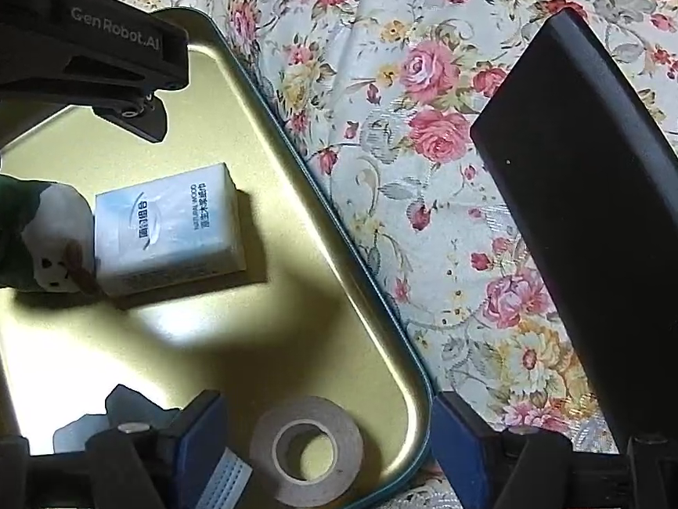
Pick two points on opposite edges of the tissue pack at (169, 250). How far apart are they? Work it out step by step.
Physical span ≈ 5.9 cm
Edge pixels: (154, 179), (179, 296)
Span in pixels = √((179 - 154)² + (296 - 179)²) = 120 px
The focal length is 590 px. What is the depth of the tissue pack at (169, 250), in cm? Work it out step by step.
Depth = focal length · physical span / span in pixels = 590 · 5.9 / 120 = 29.0 cm
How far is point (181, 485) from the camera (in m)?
0.10
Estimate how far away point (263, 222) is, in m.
0.29
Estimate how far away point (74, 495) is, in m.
0.08
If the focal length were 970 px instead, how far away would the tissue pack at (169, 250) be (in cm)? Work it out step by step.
Depth = focal length · physical span / span in pixels = 970 · 5.9 / 120 = 47.7 cm
